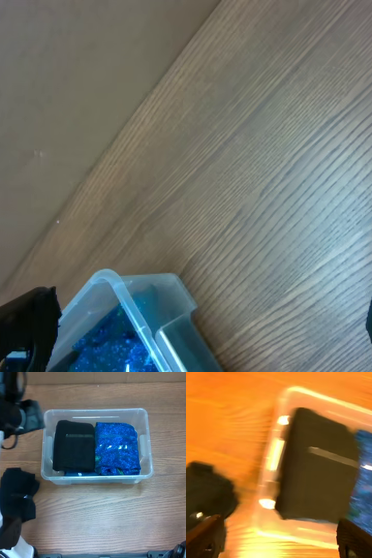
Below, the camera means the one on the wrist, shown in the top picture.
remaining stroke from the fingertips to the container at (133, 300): 21.5 centimeters
